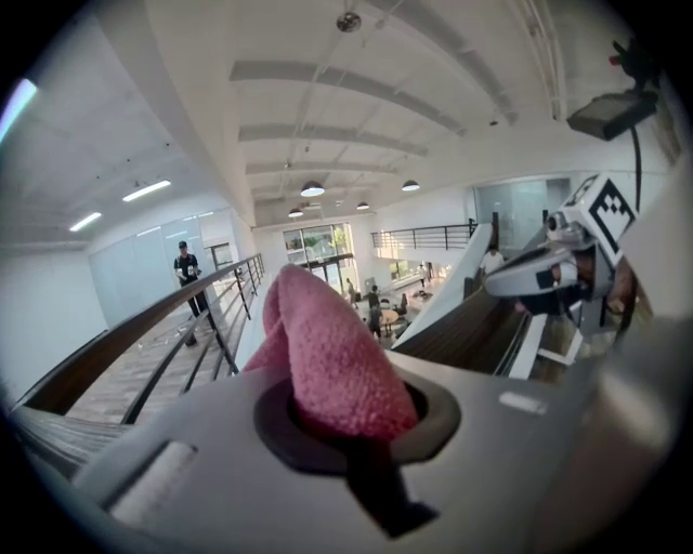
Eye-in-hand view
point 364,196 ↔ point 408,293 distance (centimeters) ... 550
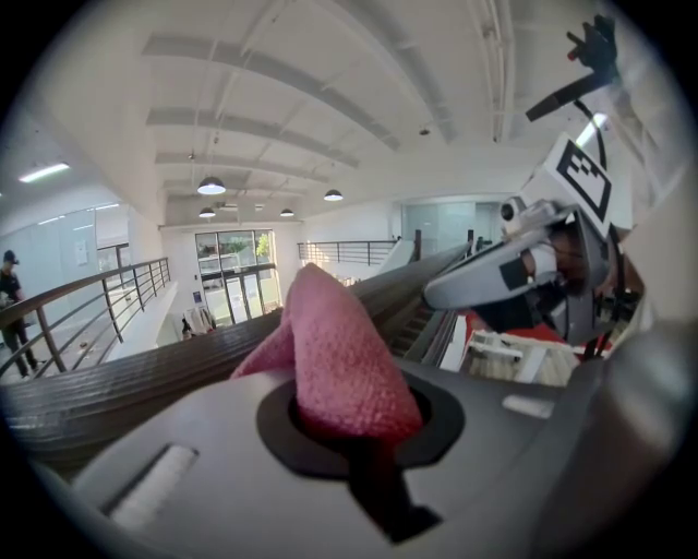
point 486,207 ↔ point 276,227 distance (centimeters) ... 865
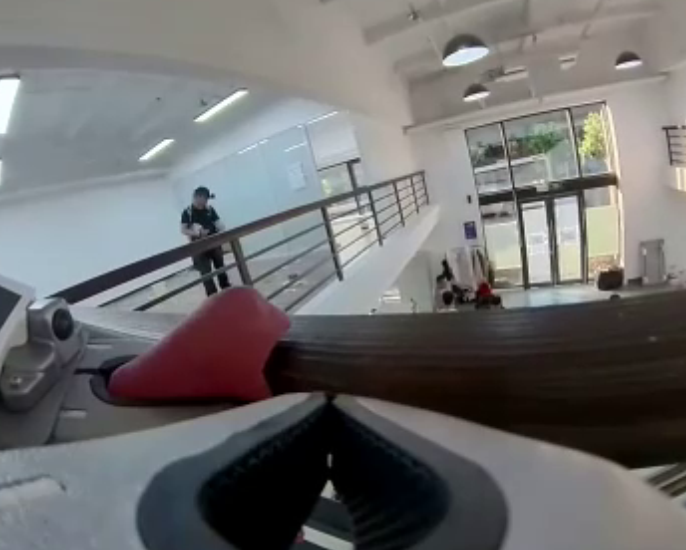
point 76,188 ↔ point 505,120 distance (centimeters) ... 941
